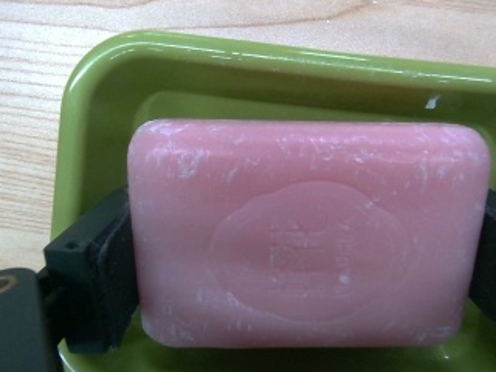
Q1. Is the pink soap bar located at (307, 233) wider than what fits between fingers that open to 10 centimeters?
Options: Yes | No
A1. No

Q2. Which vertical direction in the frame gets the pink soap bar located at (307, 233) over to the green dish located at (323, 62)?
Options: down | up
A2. up

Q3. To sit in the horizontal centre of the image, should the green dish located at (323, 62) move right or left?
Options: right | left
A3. left

